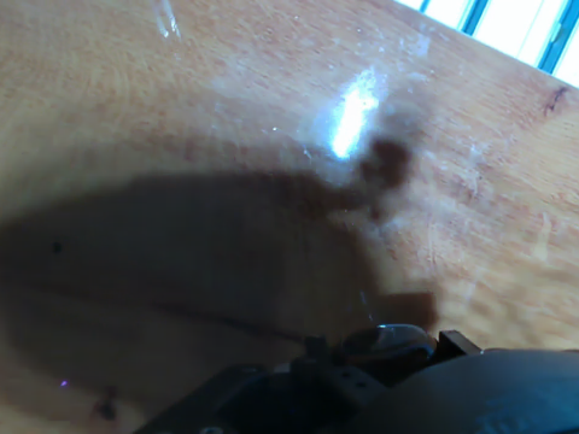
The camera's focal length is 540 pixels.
Distance from camera to the point at column 48, row 206: does it exceed 15cm? True or false?
Answer: True
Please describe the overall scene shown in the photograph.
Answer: The photograph shows a glossy, light brown wooden surface with visible grain and a few dark marks. A large dark shadow falls across it, and a bright reflection shines near the upper part of the view. Part of a dark device is visible along the bottom edge, while a bright area with blue stripes appears in the upper right corner.
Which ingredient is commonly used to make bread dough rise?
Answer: Yeast.
What depth does the camera see the board near column 198, row 144 at? Answer in a sentence.
Answer: The estimated depth of the board near column 198, row 144 from the camera is 26.7cm.
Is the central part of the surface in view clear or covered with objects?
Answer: The central part of the surface is clear of objects, although a shadow falls across it.
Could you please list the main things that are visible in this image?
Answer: The image shows a wooden surface, a dark shadow, a bright reflection, part of a dark gripper device, and a bright striped area in a corner.
how far apart the board near column 198, row 144 and the point at column 518, row 163
Answer in a sentence.
Answer: Going straight from the board near column 198, row 144 to the point at column 518, row 163 covers 16.1cm.
Tell me the distance from the viewpoint to the point at column 380, row 315. Answer in a sentence.
Answer: In this image, the depth of the point at column 380, row 315 is roughly 28.4cm.
